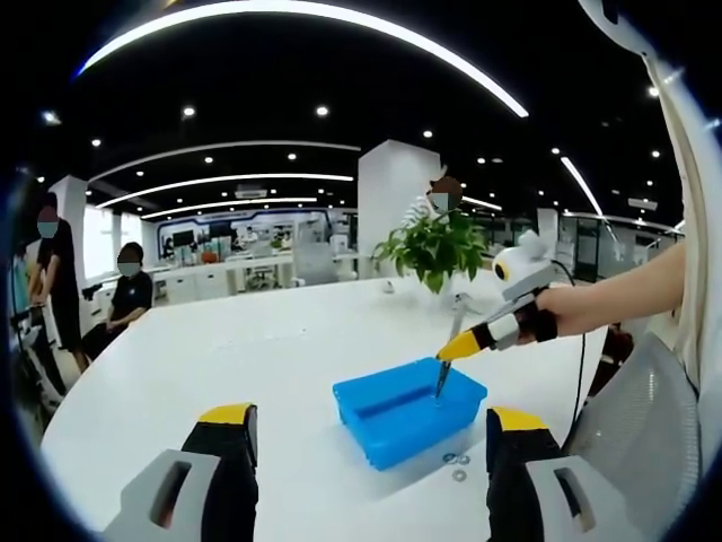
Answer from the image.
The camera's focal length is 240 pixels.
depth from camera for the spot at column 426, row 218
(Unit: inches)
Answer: Approx. 31.5 inches.
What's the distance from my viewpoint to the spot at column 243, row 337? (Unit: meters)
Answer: Approx. 0.546 meters.
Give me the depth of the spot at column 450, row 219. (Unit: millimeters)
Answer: Approx. 752 millimeters.
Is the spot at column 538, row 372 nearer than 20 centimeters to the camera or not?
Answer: Nope.
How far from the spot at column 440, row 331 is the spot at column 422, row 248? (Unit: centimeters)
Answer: Approx. 27.2 centimeters.
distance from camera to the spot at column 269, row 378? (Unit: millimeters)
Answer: Approx. 378 millimeters.
